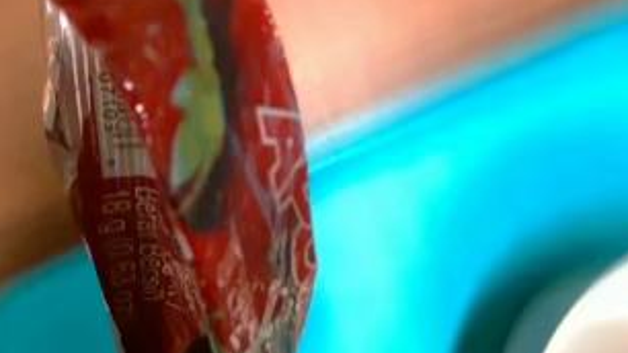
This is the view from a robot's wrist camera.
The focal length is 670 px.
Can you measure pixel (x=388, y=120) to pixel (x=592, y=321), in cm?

8.8 centimetres

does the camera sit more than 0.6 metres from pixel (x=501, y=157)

no

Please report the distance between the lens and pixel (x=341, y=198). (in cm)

23.5 centimetres

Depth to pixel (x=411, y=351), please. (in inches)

9.4 inches

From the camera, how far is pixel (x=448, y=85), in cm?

24.1 centimetres

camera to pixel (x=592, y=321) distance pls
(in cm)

19.8 centimetres

